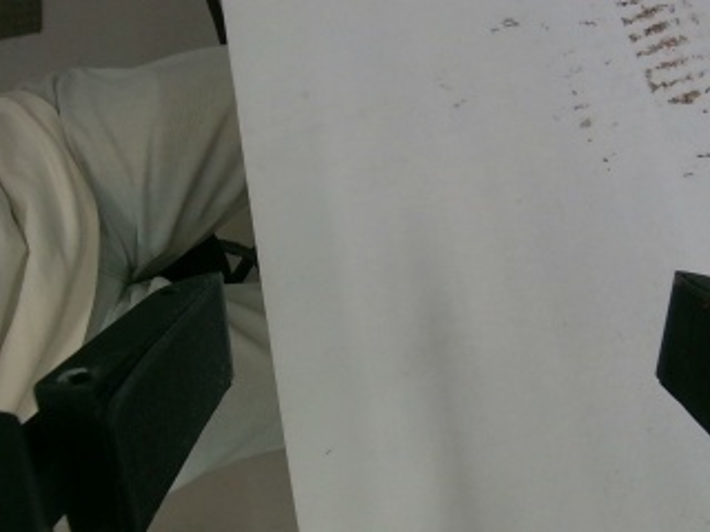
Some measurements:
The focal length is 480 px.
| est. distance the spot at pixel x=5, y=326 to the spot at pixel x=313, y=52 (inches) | 11 |
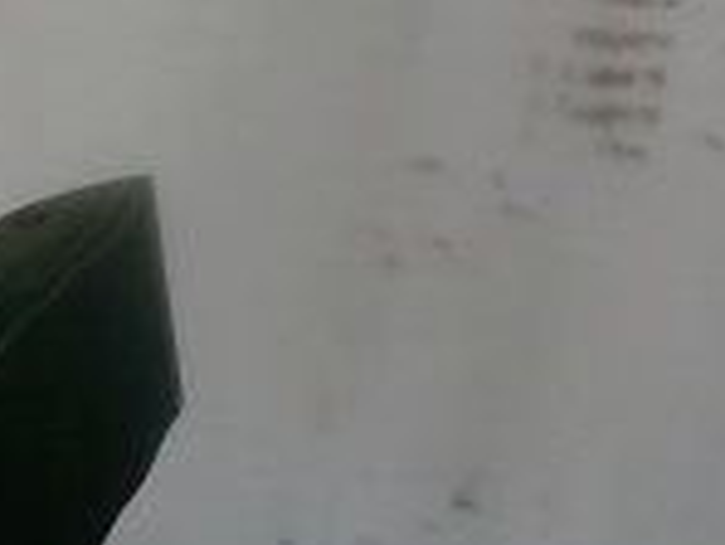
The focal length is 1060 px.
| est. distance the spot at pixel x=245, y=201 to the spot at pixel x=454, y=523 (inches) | 5 |
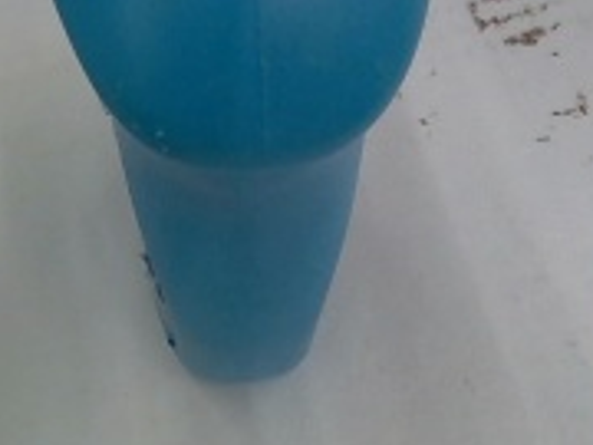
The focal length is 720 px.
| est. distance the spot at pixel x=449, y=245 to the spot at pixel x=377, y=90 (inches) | 6 |
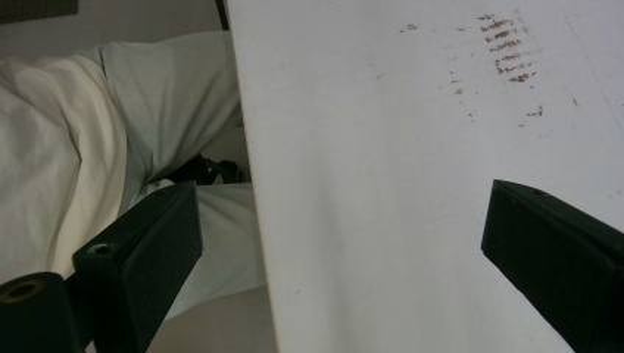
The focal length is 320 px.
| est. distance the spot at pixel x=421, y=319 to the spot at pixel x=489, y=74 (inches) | 8 |
